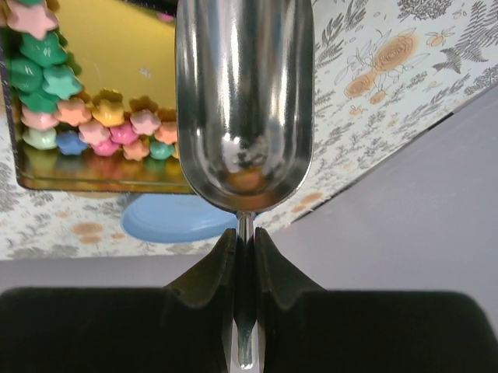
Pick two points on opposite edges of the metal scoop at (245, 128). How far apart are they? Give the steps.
Physical size ≈ 5.6 cm
Endpoints: (178, 128), (313, 128)
Size in the image = 313 − 178 = 135 px
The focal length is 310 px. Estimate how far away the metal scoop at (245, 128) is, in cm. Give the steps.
Depth = focal length × physical size / size in the image = 310 × 5.6 / 135 = 12.9 cm
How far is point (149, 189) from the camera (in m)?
0.28
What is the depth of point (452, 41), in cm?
28.7
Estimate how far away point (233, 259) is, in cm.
9.8
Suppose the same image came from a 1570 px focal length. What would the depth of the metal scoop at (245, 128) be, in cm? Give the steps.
Depth = focal length × physical size / size in the image = 1570 × 5.6 / 135 = 65.1 cm
